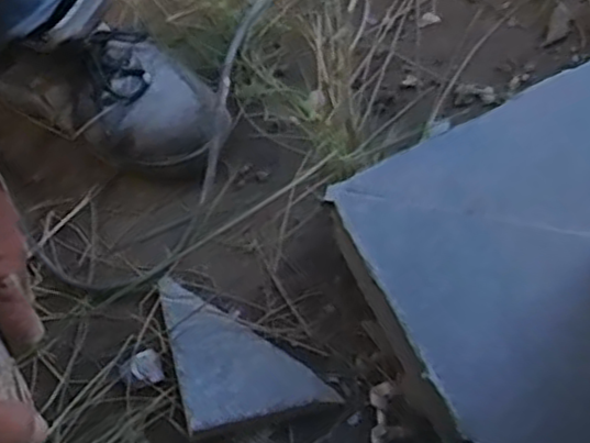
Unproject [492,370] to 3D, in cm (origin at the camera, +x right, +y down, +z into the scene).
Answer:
(11.9, 9.0, 45.5)

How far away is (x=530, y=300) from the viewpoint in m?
0.470

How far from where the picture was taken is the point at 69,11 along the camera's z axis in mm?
582

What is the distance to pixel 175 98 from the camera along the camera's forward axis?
635 millimetres

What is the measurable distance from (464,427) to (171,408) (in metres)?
0.221

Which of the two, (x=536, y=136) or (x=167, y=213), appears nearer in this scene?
(x=536, y=136)

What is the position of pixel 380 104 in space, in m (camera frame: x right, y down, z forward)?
(0.077, -0.105, 0.672)

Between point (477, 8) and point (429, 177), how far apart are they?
0.274 m

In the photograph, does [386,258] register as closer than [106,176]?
Yes

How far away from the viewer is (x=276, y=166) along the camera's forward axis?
0.652m

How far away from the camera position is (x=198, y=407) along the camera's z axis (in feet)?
1.769

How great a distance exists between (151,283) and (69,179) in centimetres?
14.3

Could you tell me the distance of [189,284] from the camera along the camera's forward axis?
610 millimetres

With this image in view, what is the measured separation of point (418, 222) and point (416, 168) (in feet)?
0.127

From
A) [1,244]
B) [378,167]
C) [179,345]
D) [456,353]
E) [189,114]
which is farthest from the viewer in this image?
[189,114]

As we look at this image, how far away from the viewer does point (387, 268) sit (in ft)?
1.599

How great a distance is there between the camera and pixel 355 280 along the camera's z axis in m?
0.585

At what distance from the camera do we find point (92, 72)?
620 millimetres

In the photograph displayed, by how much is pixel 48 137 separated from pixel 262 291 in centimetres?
24.6

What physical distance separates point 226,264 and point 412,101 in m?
0.218

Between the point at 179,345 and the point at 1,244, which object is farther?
the point at 179,345

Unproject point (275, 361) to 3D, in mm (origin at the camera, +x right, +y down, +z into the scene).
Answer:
(-15, 104, 564)

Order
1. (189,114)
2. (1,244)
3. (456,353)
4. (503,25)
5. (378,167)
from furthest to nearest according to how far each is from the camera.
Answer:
(503,25) > (189,114) > (378,167) > (456,353) > (1,244)
